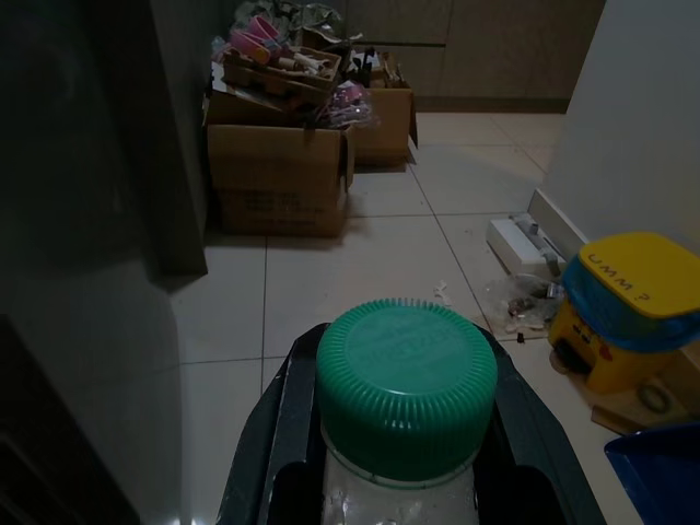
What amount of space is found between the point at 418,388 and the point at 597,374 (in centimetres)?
103.9

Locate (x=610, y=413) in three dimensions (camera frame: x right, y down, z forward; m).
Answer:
(0.545, 0.328, 0.919)

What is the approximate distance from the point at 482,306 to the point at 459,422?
1128mm

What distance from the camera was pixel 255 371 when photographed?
0.949m

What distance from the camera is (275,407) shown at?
2.81 inches

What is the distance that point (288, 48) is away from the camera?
1.221 m

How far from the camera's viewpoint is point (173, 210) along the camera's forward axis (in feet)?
3.375

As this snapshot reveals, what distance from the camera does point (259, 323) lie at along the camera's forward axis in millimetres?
1046

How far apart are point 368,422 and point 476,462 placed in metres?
0.024

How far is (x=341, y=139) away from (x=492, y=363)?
1.109 meters

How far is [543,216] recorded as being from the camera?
1405mm

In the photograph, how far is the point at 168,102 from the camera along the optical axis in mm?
884

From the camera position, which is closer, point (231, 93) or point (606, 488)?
point (606, 488)

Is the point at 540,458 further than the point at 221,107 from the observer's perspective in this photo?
No

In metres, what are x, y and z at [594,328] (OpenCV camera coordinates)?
(0.484, 0.143, 0.873)

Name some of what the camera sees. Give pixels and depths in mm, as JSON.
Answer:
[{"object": "green ribbed cap", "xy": [406, 383], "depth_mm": 63}]

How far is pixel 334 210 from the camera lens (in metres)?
1.241

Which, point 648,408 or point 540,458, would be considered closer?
point 540,458
